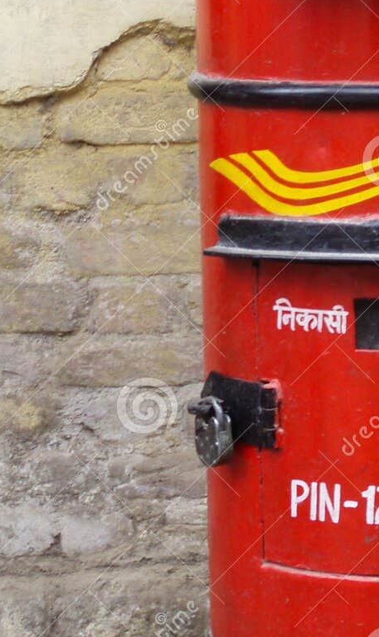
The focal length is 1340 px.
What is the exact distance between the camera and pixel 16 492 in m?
3.37

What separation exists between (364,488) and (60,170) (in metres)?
1.34

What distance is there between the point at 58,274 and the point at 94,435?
1.35 feet

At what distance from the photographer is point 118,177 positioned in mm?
3227

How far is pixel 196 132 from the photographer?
3203 mm

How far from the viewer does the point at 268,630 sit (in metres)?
2.36

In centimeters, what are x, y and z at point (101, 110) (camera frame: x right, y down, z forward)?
(-21, -50, 320)

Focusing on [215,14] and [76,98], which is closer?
[215,14]

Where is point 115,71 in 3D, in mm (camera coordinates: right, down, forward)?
(-175, -586, 3187)

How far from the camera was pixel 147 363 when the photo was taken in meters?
3.31

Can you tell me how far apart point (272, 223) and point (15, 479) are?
140 centimetres

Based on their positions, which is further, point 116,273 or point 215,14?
point 116,273

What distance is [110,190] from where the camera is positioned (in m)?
3.23

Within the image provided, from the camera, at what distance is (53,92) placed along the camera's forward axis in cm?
319

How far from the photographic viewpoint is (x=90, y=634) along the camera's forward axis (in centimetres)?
335

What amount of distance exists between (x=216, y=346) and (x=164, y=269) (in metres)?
0.89

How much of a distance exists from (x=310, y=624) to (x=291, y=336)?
50cm

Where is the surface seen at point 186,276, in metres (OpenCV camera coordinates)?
(-0.01, -0.10, 3.27)

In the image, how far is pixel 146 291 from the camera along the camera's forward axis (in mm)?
3283

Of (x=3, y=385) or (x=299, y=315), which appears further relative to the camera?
(x=3, y=385)

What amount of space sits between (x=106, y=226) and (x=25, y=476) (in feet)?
2.15
